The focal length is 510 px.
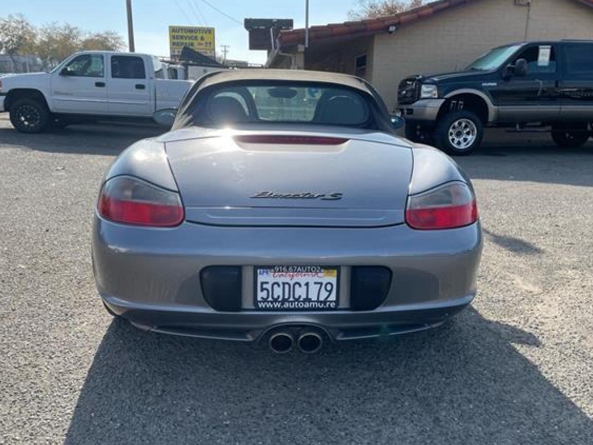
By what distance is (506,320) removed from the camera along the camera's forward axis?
3.05 metres

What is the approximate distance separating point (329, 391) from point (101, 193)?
1349 millimetres

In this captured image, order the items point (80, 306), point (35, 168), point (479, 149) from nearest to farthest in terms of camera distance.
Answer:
point (80, 306)
point (35, 168)
point (479, 149)

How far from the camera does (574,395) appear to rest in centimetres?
231

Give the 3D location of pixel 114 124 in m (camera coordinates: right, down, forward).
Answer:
(-5.07, -2.72, 14.42)

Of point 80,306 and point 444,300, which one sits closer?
point 444,300

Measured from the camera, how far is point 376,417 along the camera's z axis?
2.16 metres

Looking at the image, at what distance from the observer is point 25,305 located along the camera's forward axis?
3147mm

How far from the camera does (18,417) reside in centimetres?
211

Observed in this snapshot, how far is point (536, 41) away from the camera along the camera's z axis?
32.6 feet

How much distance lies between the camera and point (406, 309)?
2.11 meters

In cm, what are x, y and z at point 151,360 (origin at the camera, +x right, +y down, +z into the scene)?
(-72, 69, 255)

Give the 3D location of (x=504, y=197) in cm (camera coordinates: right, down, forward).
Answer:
(262, -31, 644)

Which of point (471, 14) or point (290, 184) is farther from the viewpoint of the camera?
point (471, 14)

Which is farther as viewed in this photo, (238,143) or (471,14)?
(471,14)

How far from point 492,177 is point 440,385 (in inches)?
245

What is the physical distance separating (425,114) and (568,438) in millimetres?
8281

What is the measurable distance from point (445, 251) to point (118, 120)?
11604 millimetres

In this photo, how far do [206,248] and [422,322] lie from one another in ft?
3.14

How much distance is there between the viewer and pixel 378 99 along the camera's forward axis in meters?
3.37

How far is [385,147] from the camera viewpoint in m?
2.59

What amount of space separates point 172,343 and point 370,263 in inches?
49.9

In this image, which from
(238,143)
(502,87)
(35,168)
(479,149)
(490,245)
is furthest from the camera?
(479,149)
